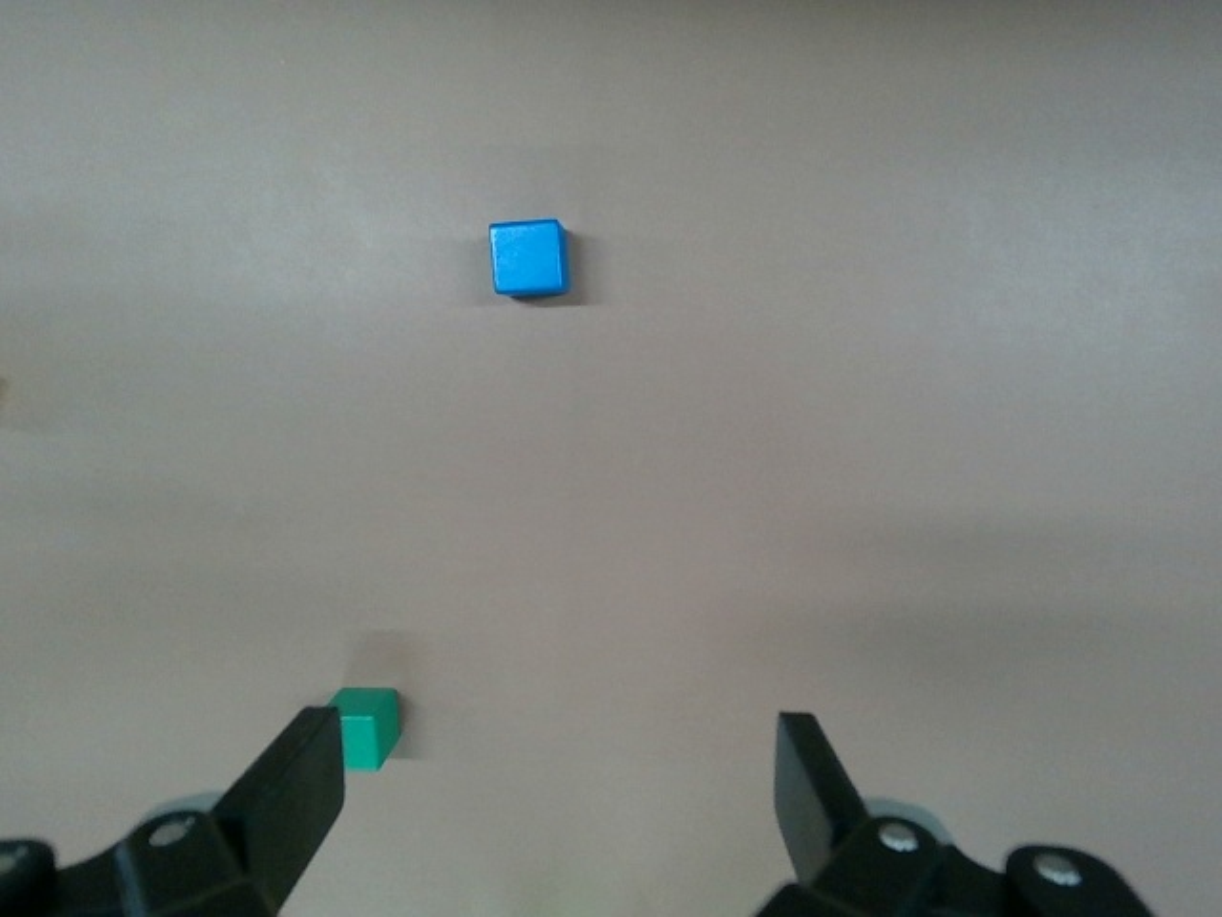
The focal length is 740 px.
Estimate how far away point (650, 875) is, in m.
0.659
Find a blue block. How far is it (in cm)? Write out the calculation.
Location: (527, 249)
Endpoints: (491, 262), (565, 255)
Span in the image = √((565 − 491)² + (262 − 255)²) = 74 px
Real span ≈ 5.4 cm
Depth = focal length × real span / span in the image = 740 × 5.4 / 74 = 54.0 cm
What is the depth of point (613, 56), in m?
0.541
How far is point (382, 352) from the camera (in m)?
0.589
